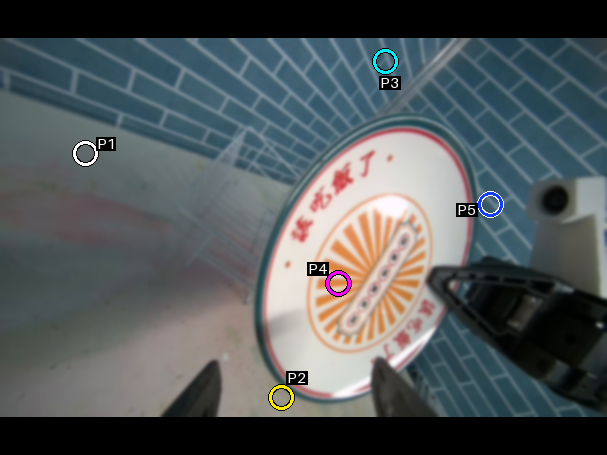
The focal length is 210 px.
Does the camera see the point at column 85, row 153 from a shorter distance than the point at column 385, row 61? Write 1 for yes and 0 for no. 1
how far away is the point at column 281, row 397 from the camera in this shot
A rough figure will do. approx. 13 inches
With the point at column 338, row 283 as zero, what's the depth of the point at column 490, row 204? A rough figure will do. approx. 18 inches
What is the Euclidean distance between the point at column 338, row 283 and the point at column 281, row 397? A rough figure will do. approx. 11 inches
